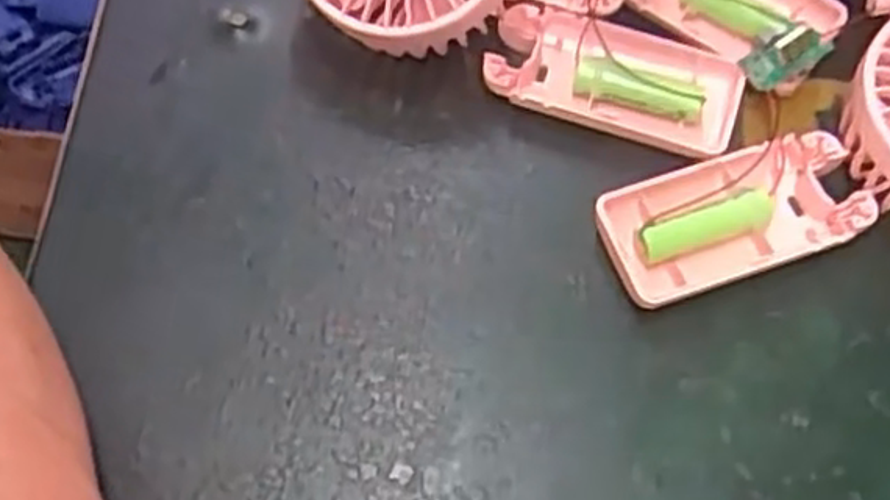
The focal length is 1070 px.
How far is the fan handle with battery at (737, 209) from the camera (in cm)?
38.3
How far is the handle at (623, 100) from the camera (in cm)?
40.1
